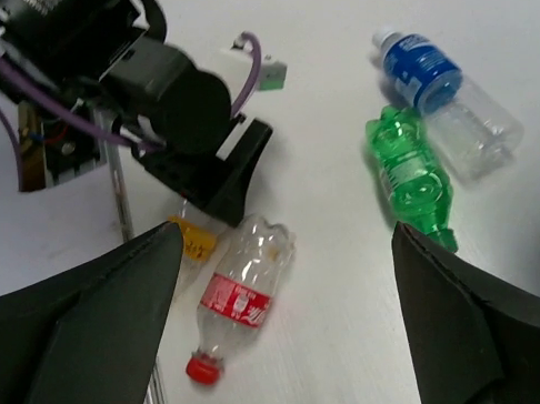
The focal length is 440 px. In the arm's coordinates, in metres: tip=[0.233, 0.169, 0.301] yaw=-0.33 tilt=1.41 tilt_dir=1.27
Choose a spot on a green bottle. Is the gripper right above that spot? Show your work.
Green bottle: pixel (412, 175)
Where the gripper would land: (351, 359)
Gap right in the image ≈ 0.068 m
Gap up in the image ≈ 0.150 m
Image right, in the arm's axes = (cos(yaw), sin(yaw)) = (cos(-0.33), sin(-0.33)) = (0.946, -0.324)
Image up, in the arm's axes = (-sin(yaw), cos(yaw)) = (0.324, 0.946)
Move = gap right × image right + gap up × image up = 0.068 × (0.946, -0.324) + 0.150 × (0.324, 0.946) = (0.113, 0.120) m
Target = tip + move = (0.233, 0.169) + (0.113, 0.120) = (0.346, 0.289) m
Length of the move = √(0.113² + 0.120²) = 0.165 m
Lined up (within 0.02 m)? 0.165 ≥ 0.02, so no
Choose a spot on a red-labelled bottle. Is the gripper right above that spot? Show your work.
Red-labelled bottle: pixel (237, 298)
Where the gripper would land: (351, 359)
Gap right in the image ≈ -0.096 m
Gap up in the image ≈ 0.045 m
Image right, in the arm's axes = (cos(yaw), sin(yaw)) = (cos(-0.33), sin(-0.33)) = (0.946, -0.324)
Image up, in the arm's axes = (-sin(yaw), cos(yaw)) = (0.324, 0.946)
Move = gap right × image right + gap up × image up = -0.096 × (0.946, -0.324) + 0.045 × (0.324, 0.946) = (-0.076, 0.074) m
Target = tip + move = (0.233, 0.169) + (-0.076, 0.074) = (0.157, 0.243) m
Length of the move = √((-0.076)² + 0.074²) = 0.106 m
Lined up (within 0.02 m)? 0.106 ≥ 0.02, so no
